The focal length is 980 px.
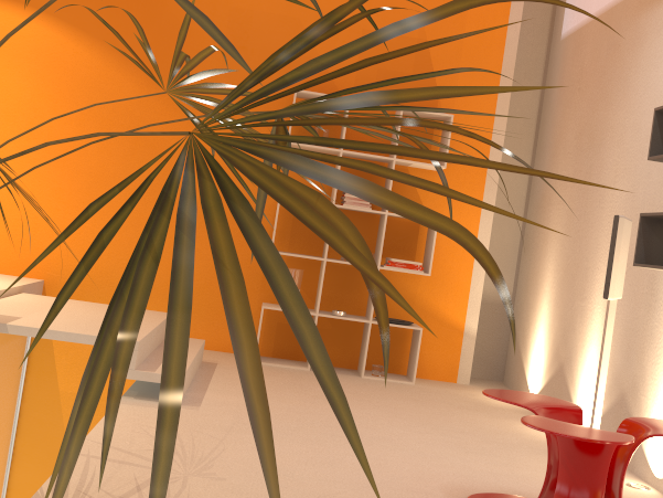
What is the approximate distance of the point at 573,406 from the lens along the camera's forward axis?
13.0 ft

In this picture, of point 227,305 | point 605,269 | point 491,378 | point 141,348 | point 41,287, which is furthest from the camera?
point 491,378

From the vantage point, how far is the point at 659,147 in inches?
186

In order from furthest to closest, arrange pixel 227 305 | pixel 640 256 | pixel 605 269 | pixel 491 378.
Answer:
pixel 491 378 → pixel 605 269 → pixel 640 256 → pixel 227 305

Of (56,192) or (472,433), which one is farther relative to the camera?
(56,192)

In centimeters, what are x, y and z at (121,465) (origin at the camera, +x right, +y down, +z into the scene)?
(-80, 83, 384)

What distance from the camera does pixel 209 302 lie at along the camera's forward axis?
7.47 meters

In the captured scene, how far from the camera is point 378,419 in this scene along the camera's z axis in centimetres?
559

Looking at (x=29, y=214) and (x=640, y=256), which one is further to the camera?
(x=29, y=214)

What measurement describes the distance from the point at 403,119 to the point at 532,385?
235 inches

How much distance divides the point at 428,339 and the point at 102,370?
649 centimetres

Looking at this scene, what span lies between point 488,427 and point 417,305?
1887mm

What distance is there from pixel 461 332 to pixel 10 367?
3300mm

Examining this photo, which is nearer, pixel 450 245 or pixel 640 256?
pixel 640 256

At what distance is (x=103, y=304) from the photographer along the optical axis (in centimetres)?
677

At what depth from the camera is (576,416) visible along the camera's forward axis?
3.90 metres

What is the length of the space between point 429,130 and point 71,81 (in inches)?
108

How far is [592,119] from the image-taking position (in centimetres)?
651

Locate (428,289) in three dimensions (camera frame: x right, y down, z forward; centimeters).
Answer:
(75, 31, 757)

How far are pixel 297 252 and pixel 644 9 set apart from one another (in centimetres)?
313

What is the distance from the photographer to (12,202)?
24.2 ft

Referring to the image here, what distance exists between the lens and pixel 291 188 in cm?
127

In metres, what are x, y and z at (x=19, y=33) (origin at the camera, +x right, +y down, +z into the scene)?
(-2.32, -1.60, 7.34)
